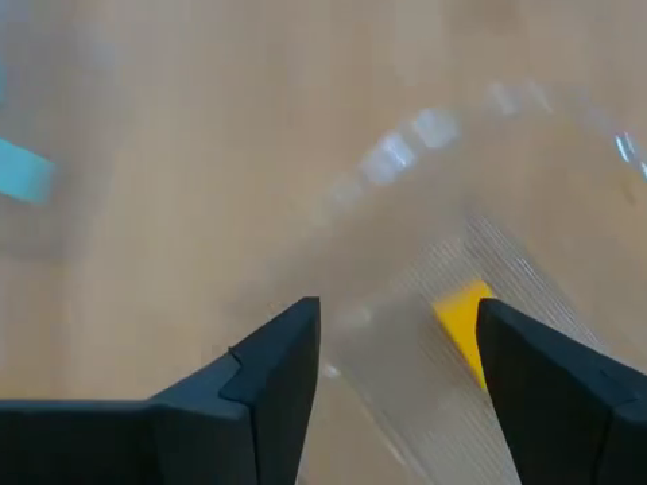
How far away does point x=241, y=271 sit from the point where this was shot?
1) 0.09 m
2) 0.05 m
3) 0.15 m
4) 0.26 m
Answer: 4) 0.26 m
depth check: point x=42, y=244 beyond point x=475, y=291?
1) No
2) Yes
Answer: 2) Yes
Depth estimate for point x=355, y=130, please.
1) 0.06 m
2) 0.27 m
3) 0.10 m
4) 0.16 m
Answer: 2) 0.27 m
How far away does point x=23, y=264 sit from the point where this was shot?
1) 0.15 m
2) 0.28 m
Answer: 2) 0.28 m
